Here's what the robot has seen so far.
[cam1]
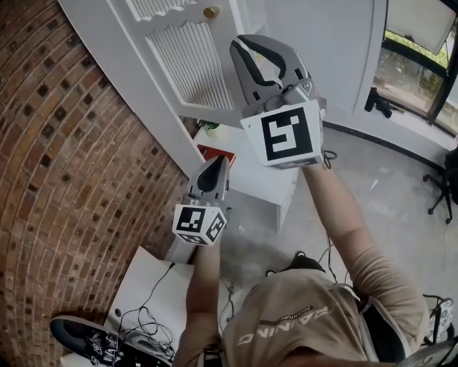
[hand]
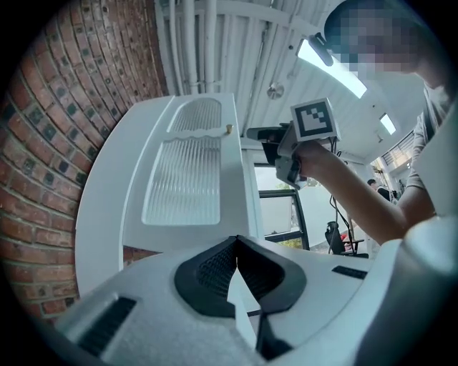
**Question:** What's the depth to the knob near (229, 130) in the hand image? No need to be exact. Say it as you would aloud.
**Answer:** thirty-two centimetres

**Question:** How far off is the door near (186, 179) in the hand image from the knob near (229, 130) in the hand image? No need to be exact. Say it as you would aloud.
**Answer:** twenty centimetres

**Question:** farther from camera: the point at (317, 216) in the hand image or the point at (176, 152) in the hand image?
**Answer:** the point at (317, 216) in the hand image

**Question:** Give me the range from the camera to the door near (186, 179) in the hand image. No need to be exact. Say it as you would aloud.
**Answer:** twenty-six centimetres

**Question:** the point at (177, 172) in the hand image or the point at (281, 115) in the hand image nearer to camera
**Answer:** the point at (177, 172) in the hand image

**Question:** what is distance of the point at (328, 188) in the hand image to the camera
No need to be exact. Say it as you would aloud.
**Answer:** sixteen centimetres

